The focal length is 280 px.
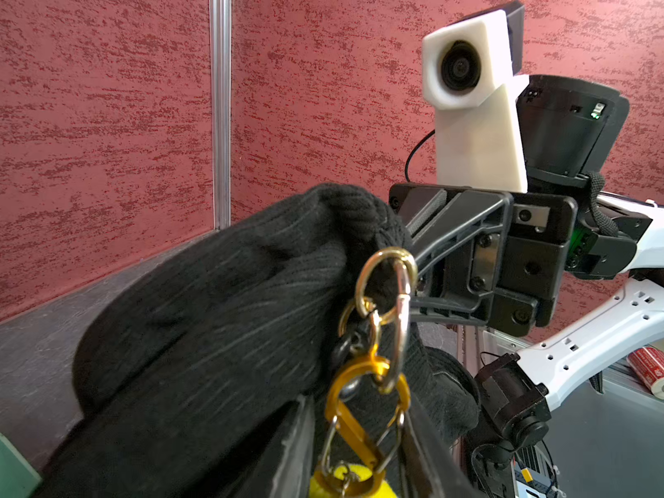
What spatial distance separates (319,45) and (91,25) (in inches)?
15.50

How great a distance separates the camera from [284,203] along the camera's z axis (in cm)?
9.3

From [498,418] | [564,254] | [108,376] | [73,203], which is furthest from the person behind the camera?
[73,203]

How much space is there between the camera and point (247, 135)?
2.520 ft

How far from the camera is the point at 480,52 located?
113 mm

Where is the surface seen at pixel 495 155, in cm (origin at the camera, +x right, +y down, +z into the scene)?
(8.7, -4.6, 14.1)

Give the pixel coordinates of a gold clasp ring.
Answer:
(386,293)

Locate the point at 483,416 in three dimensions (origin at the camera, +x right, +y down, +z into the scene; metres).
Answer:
(0.205, 0.212, 0.362)

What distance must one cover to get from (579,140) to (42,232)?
0.744 m

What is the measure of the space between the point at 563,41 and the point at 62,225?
0.928 metres

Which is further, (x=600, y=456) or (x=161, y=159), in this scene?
(x=161, y=159)

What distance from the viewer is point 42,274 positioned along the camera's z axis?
0.539m

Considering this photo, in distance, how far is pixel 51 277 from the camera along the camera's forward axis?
1.816 ft

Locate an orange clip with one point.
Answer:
(336, 401)

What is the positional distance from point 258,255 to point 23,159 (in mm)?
603

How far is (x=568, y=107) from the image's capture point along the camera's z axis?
166 mm

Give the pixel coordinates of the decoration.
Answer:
[347,480]

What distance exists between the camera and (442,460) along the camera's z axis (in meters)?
0.064

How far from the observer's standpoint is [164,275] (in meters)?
0.083

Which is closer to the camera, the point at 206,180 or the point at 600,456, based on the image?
the point at 600,456
